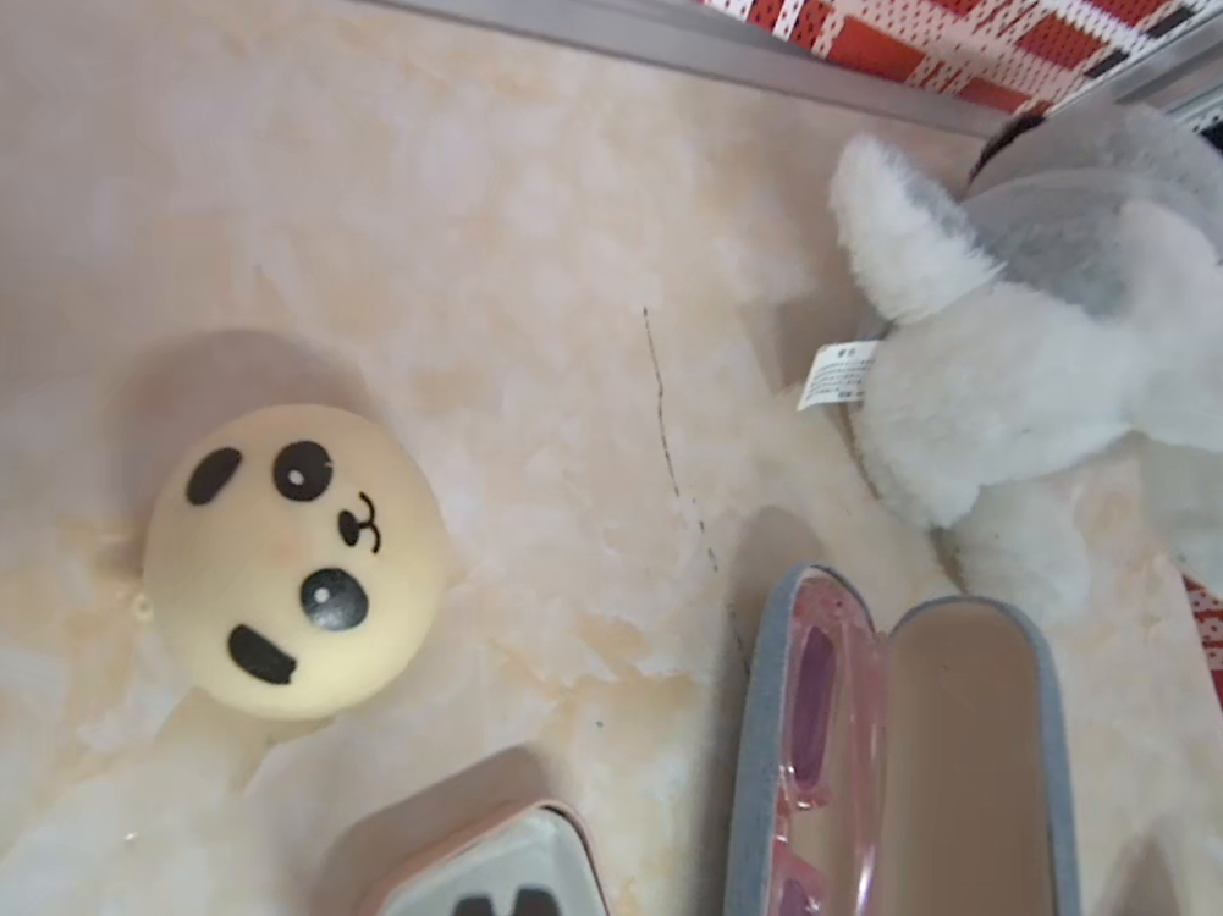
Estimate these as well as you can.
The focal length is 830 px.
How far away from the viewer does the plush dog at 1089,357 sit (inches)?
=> Around 10 in.
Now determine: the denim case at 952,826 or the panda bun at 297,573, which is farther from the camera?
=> The denim case.
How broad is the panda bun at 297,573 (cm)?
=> Around 7 cm.
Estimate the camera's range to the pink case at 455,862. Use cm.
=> Around 21 cm.
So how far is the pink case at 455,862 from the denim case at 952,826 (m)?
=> Around 0.15 m.
